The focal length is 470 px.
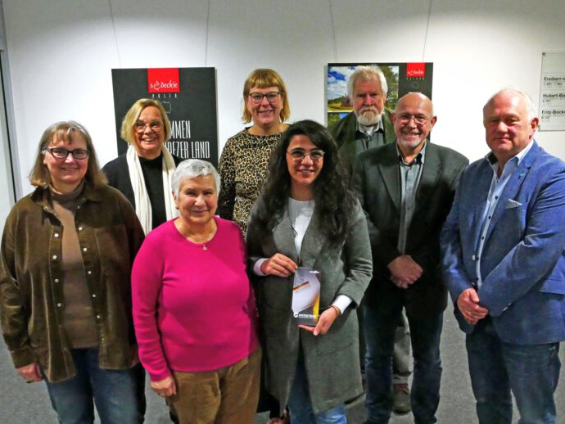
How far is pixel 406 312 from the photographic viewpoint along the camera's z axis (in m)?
2.09

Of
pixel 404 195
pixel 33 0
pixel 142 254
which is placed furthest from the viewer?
pixel 33 0

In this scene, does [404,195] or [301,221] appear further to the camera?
[404,195]

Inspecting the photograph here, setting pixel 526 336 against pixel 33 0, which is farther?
pixel 33 0

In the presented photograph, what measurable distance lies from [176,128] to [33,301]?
2816 mm

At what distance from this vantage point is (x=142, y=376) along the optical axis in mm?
1825

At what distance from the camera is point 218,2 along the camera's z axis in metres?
4.00

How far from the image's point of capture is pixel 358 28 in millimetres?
4063

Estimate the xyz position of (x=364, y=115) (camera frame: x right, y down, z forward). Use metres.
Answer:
(0.44, -0.51, 2.49)

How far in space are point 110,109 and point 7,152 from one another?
1.00 meters

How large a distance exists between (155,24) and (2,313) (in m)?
3.13

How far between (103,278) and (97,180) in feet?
1.14

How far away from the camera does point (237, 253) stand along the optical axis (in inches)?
63.8

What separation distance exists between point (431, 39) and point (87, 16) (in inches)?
117

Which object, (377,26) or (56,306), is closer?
(56,306)

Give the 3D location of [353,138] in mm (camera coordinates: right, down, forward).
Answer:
(388, -401, 2553)

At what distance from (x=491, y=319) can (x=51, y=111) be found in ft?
13.0

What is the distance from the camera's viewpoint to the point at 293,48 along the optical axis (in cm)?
409

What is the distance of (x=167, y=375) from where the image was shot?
1568mm

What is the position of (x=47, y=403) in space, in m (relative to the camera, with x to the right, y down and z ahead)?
(-1.38, 1.13, 2.74)

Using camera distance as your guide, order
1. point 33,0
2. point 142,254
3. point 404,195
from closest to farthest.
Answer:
point 142,254 → point 404,195 → point 33,0

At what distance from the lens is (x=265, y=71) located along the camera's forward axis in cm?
234

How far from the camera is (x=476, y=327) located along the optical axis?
5.86 feet
